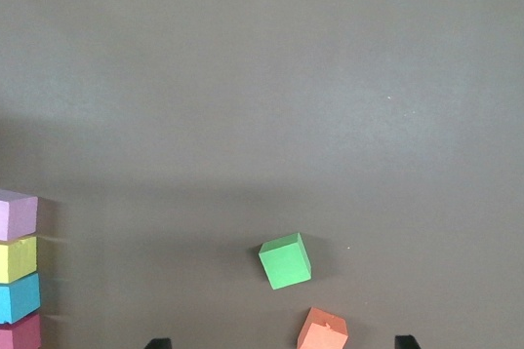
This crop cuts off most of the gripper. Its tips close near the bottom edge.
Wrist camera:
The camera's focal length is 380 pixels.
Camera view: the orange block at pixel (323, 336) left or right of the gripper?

Right, judging by the image.

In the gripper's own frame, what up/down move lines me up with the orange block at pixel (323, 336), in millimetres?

Move 186mm down.

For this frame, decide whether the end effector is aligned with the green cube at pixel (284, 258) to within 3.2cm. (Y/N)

N

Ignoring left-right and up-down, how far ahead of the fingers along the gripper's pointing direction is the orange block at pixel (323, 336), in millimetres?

Around 384mm to go.

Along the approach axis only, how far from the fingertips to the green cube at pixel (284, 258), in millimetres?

Around 380mm to go.

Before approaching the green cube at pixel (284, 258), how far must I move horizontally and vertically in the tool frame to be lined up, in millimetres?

It's 22mm left and 64mm down in the gripper's frame.

